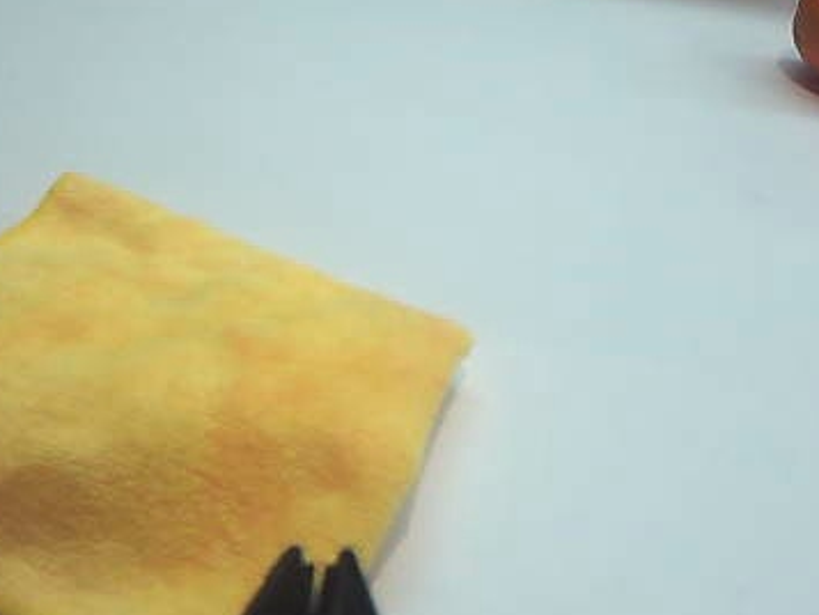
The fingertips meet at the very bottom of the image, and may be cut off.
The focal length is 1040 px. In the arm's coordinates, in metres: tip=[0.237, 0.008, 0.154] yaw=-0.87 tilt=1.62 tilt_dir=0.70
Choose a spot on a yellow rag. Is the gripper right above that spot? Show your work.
Yellow rag: at (106, 407)
Going straight down, the gripper lands: below the picture
Offset right in the picture ≈ -0.056 m
Offset up in the picture ≈ 0.138 m
Picture right, in the arm's axes = (cos(yaw), sin(yaw)) = (cos(-0.87), sin(-0.87)) = (0.645, -0.764)
Picture up, in the arm's axes = (-sin(yaw), cos(yaw)) = (0.764, 0.645)
Move = offset right * picture right + offset up * picture up = -0.056 * (0.645, -0.764) + 0.138 * (0.764, 0.645) = (0.069, 0.132) m
Target = tip + move = (0.237, 0.008) + (0.069, 0.132) = (0.306, 0.140) m
Length of the move = sqrt(0.069^2 + 0.132^2) = 0.149 m
Lined up (within 0.02 m)? 0.149 >= 0.02, so no
